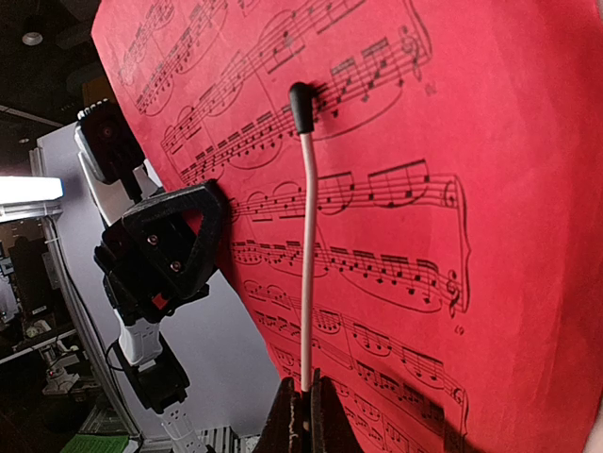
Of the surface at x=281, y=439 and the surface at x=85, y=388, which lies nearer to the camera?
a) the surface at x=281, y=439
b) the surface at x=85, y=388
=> a) the surface at x=281, y=439
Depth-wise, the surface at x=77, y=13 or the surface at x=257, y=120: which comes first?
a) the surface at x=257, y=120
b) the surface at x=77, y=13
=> a) the surface at x=257, y=120
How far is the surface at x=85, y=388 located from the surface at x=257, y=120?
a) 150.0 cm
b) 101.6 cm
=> a) 150.0 cm
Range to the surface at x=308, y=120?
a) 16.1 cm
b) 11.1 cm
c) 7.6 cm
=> c) 7.6 cm
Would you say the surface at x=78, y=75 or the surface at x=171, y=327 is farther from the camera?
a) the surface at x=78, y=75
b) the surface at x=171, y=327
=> a) the surface at x=78, y=75
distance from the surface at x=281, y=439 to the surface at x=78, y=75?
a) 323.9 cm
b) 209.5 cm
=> a) 323.9 cm
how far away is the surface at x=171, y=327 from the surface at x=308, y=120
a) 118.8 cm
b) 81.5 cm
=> b) 81.5 cm
